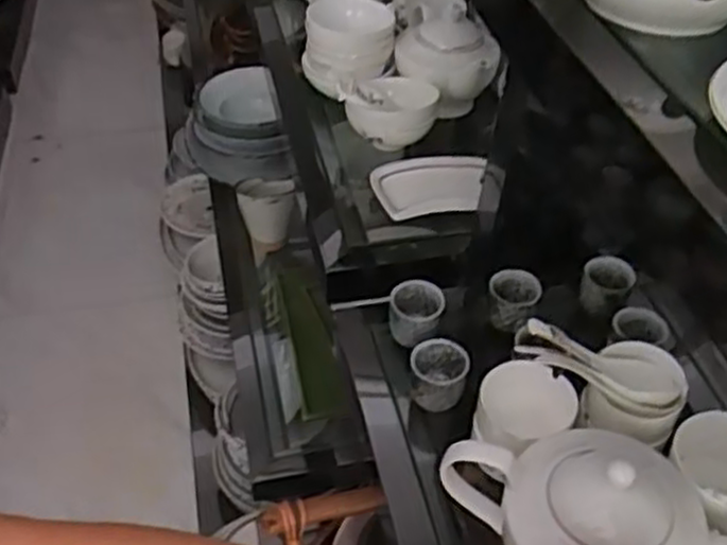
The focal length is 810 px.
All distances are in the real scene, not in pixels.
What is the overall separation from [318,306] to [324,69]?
0.401 m

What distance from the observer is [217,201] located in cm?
145.2

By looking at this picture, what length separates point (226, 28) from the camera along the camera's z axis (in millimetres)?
1651

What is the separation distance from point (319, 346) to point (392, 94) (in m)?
0.436

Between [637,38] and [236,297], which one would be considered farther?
[236,297]

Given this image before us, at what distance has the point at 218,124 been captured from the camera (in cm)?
144.1

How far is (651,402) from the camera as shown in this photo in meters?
0.619

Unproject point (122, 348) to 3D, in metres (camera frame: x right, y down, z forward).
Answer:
(-0.591, 0.187, 2.019)

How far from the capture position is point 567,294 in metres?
0.819

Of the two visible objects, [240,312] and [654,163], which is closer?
[240,312]

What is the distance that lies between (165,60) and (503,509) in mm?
2496

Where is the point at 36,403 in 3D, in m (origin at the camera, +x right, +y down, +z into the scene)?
(-0.738, 0.296, 1.863)

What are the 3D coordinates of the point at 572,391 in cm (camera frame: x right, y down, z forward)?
(16.9, 9.7, 64.9)

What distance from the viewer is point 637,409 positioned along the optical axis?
0.619 metres

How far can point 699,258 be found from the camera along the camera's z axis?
74.41 inches

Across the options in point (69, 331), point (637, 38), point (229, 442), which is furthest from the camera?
point (69, 331)

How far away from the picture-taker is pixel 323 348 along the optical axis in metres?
1.234

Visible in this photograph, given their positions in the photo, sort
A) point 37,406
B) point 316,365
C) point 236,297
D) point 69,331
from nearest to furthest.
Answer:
1. point 316,365
2. point 236,297
3. point 37,406
4. point 69,331

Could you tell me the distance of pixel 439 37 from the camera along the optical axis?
3.189 ft

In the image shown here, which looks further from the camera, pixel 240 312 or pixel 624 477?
pixel 240 312

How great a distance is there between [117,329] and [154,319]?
0.305 feet

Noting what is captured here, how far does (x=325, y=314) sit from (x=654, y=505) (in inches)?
30.33

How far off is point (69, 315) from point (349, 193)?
1.349 metres
